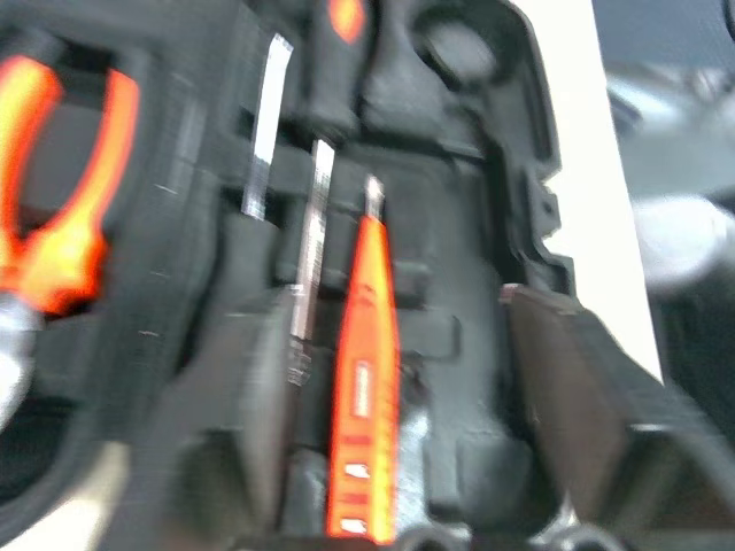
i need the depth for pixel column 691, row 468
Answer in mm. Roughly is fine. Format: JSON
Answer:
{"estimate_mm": 64}
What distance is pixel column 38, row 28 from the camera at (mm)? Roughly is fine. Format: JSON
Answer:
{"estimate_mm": 161}
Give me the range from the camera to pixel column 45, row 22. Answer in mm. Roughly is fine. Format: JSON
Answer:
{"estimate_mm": 162}
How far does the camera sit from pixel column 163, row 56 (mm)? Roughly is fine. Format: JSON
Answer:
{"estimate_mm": 167}
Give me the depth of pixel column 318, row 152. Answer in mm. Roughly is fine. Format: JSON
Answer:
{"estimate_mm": 175}
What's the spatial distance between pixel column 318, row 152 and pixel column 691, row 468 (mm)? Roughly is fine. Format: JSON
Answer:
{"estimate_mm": 150}
